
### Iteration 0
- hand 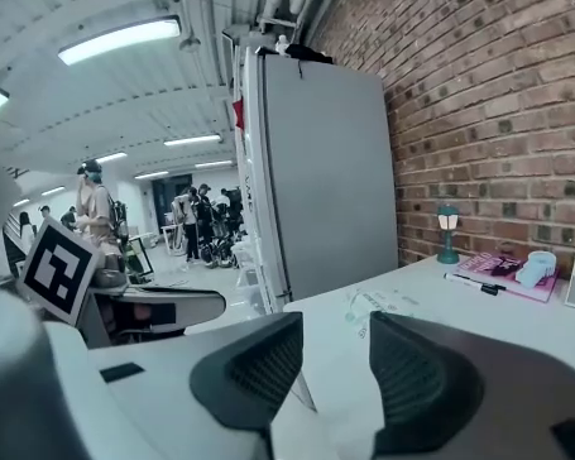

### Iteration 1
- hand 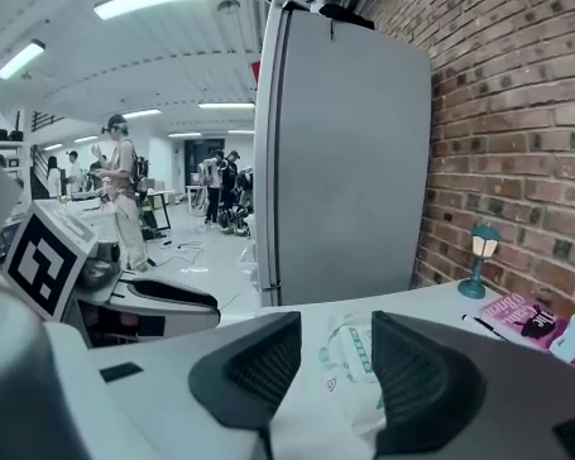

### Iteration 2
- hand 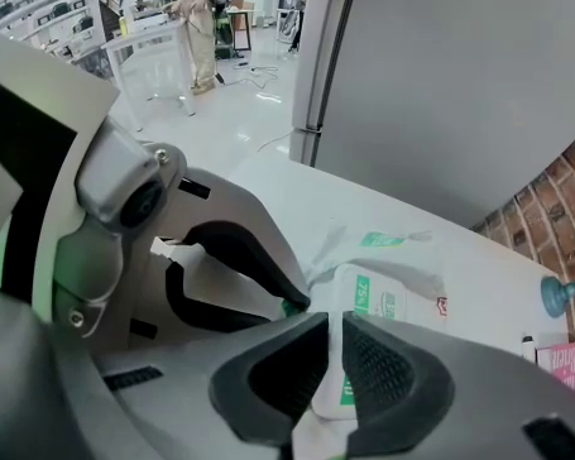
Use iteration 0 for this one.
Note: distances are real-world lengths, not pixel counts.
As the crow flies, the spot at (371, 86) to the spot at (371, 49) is 37.0 cm.
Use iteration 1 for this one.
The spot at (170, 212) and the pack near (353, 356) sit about 511.7 cm from each other.
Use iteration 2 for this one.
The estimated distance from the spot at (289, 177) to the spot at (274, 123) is 160.4 cm.
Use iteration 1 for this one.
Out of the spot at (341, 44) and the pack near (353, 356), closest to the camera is the pack near (353, 356).
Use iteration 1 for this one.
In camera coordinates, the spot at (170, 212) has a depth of 440.7 cm.
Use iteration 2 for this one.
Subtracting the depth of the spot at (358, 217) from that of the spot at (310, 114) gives 14.0 cm.
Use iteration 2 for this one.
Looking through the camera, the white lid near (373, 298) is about 11.3 cm away.
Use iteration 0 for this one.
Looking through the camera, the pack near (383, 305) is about 30.8 cm away.
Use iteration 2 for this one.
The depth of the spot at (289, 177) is 22.4 cm.
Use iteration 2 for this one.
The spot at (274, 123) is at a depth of 156.5 cm.
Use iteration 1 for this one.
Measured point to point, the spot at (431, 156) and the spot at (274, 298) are 74.7 cm apart.
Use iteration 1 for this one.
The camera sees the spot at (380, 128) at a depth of 46.4 cm.
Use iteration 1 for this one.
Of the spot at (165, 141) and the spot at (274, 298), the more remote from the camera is the spot at (165, 141).
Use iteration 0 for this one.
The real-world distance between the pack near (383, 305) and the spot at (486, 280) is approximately 27.6 cm.
